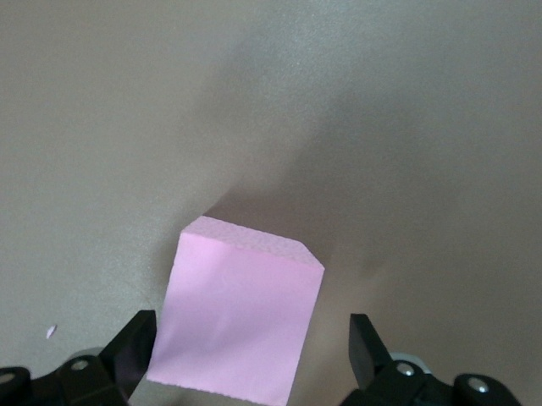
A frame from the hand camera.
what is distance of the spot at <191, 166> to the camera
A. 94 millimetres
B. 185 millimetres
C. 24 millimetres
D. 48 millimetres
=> B
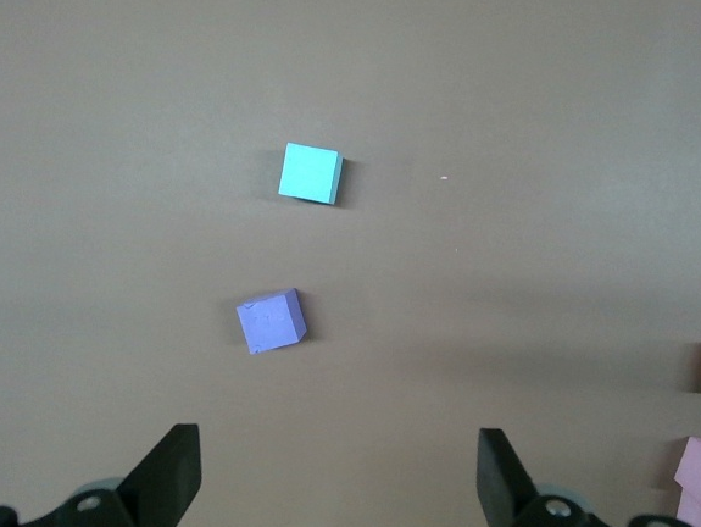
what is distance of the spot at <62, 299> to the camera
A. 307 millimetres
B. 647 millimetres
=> B
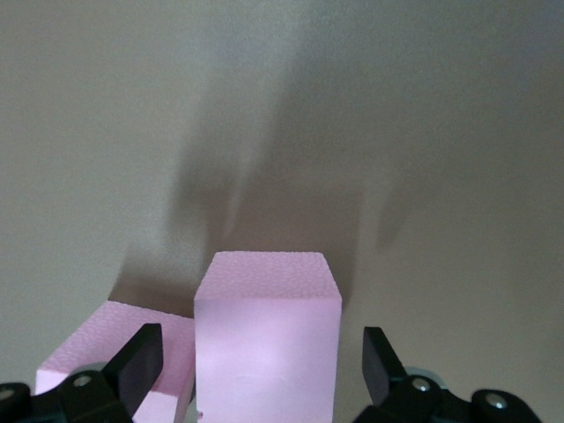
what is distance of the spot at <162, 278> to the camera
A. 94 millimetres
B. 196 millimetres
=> B
